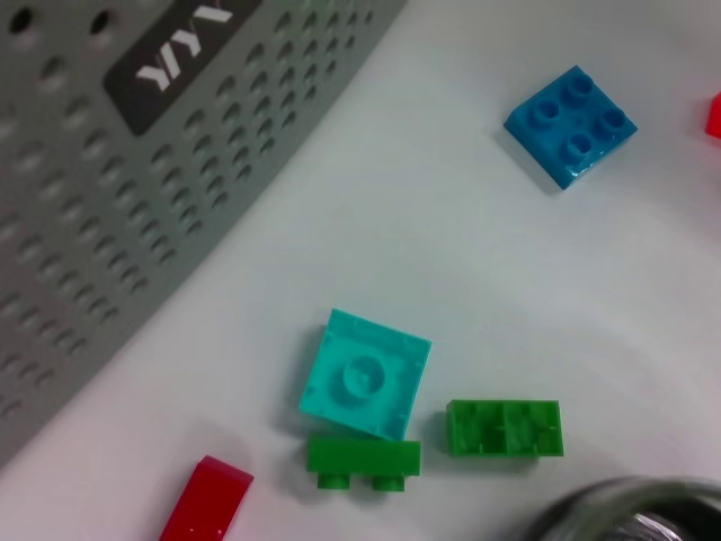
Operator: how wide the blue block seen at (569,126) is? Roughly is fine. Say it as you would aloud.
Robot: Thirty-two millimetres
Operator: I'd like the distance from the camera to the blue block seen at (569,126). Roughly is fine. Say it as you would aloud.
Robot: Two hundred thirty-four millimetres
